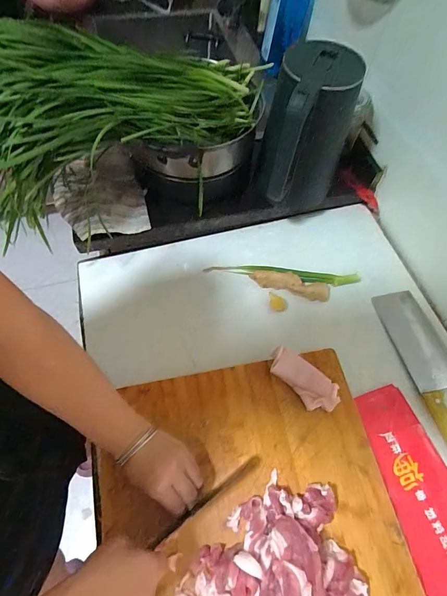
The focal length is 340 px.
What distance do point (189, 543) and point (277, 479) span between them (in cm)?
13.4

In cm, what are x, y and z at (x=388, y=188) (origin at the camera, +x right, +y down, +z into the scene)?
(38.1, -25.4, 78.0)

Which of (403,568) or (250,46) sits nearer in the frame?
(403,568)

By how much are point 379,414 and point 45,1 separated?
4.325ft

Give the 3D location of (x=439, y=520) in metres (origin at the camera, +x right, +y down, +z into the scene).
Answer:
(0.289, 0.298, 0.451)

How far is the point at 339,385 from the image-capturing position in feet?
1.659

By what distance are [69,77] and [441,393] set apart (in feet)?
2.301

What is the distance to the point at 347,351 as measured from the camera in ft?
1.839

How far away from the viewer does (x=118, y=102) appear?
45.9cm

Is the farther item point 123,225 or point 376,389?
point 123,225

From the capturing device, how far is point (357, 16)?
0.634 metres

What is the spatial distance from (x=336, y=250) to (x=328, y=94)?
26.7 cm

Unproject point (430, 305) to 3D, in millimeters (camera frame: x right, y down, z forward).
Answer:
(379, 14, 618)

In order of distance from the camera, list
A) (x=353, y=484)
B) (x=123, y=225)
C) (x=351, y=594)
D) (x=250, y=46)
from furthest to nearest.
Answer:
1. (x=250, y=46)
2. (x=123, y=225)
3. (x=353, y=484)
4. (x=351, y=594)

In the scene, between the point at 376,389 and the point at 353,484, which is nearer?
the point at 353,484

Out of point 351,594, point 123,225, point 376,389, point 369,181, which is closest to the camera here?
point 351,594

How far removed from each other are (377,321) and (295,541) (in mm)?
359

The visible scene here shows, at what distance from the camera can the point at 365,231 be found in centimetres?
67.3

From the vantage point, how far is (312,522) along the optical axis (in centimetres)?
40.9

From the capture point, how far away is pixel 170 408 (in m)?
0.490

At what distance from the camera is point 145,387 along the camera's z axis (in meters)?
0.516

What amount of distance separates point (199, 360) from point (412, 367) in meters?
0.344

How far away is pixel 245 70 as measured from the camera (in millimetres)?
616
